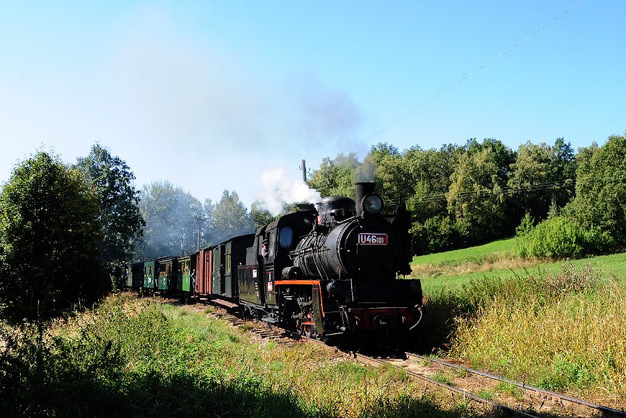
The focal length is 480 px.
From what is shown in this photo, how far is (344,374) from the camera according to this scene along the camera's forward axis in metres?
7.53

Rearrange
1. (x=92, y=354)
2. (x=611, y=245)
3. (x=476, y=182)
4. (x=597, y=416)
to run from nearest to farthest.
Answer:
(x=597, y=416) → (x=92, y=354) → (x=611, y=245) → (x=476, y=182)

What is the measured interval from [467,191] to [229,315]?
42.2m

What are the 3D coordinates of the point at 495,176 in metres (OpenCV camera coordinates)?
(20.41, -3.62, 53.56)

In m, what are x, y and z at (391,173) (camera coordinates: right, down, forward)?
(9.04, -4.14, 55.38)

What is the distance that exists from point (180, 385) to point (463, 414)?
3.43 metres

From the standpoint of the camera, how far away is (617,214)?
41688mm

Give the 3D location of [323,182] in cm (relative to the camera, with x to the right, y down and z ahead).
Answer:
(100, -242, 4438)

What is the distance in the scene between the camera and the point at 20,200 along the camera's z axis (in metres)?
15.6

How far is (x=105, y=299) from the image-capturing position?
55.2 ft

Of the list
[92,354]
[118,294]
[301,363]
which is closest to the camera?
[92,354]

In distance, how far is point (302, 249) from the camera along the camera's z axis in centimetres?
1172

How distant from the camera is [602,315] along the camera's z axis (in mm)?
7566

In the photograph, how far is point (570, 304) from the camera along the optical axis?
8461mm

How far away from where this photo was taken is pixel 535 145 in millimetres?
57562

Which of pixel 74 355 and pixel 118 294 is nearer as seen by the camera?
pixel 74 355

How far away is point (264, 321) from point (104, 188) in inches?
975

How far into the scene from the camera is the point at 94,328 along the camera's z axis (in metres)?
9.67

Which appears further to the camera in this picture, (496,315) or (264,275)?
(264,275)

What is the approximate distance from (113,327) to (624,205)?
44.2 m

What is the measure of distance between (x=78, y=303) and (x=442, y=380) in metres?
14.6

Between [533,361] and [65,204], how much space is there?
15.1 meters
